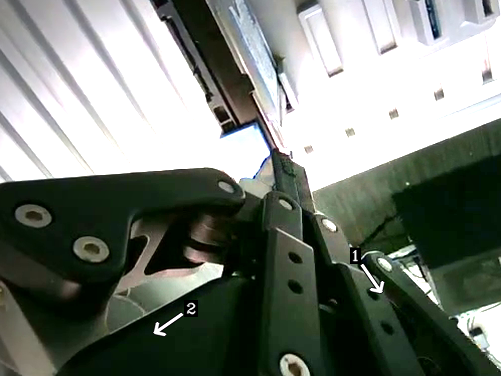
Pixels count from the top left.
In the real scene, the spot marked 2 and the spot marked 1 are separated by 2.3 inches, point to point.
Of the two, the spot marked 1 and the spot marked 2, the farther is the spot marked 1.
